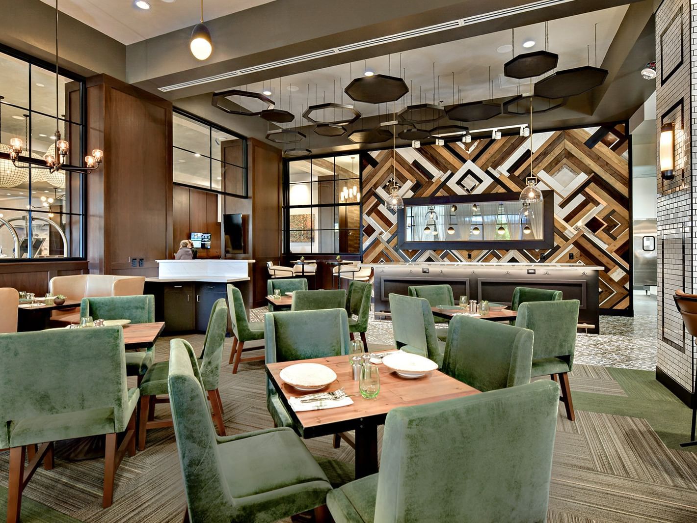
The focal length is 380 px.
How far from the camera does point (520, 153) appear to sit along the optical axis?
8.32 meters

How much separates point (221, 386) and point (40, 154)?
4928mm

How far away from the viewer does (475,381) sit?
2227 mm

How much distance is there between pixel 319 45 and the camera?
4.64 metres

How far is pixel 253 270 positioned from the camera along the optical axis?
357 inches

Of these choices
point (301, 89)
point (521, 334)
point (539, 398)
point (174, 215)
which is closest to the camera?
point (539, 398)

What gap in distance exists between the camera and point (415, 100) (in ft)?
26.2

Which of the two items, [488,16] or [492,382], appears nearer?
[492,382]

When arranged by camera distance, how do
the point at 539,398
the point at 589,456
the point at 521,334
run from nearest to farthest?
1. the point at 539,398
2. the point at 521,334
3. the point at 589,456

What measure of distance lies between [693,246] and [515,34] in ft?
12.9

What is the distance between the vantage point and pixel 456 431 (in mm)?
956

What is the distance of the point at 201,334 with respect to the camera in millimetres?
6002

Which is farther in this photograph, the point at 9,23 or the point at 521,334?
the point at 9,23

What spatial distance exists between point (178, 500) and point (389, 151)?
861cm

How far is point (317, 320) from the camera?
2506 mm

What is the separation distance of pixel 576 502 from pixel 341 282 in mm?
7772

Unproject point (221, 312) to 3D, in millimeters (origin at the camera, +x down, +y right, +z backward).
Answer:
(341, -850, -2544)

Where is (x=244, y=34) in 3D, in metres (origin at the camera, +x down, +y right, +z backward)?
(-2.95, -1.36, -4.96)

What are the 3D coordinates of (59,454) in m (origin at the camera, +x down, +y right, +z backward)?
(1.28, -1.92, -2.53)

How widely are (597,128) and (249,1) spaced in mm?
6932

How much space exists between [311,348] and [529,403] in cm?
159

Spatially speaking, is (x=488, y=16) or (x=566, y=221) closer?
(x=488, y=16)

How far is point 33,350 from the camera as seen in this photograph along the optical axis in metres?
1.84
